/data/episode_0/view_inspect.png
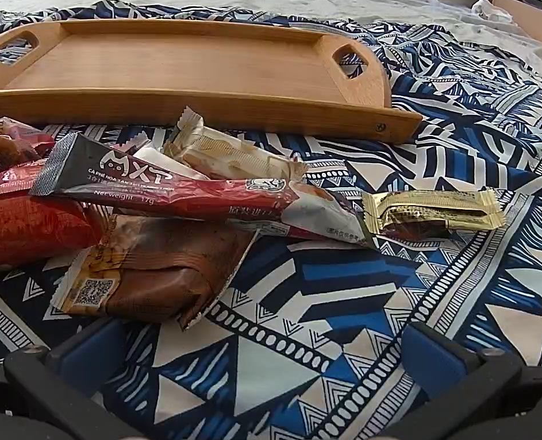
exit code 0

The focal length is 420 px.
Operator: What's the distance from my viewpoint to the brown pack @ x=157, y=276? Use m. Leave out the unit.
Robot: 0.15
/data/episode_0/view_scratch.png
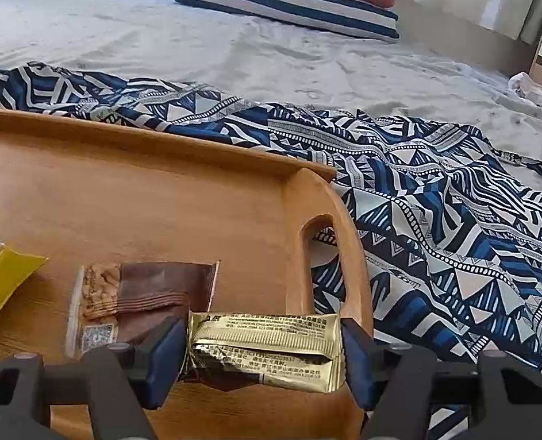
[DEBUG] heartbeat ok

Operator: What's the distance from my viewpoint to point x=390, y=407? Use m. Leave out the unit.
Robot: 0.07
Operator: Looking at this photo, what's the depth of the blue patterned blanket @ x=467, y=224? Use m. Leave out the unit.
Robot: 0.33
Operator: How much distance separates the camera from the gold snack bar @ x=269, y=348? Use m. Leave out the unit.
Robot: 0.13
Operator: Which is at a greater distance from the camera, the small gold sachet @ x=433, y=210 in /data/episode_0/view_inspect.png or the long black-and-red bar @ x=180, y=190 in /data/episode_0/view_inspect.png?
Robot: small gold sachet
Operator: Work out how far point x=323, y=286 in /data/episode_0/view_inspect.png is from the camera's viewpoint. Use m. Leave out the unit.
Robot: 0.17
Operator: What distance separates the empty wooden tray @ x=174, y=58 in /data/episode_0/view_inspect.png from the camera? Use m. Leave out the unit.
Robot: 0.39
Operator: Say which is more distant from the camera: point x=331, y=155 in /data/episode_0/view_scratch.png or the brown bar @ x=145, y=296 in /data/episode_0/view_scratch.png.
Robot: point x=331, y=155 in /data/episode_0/view_scratch.png
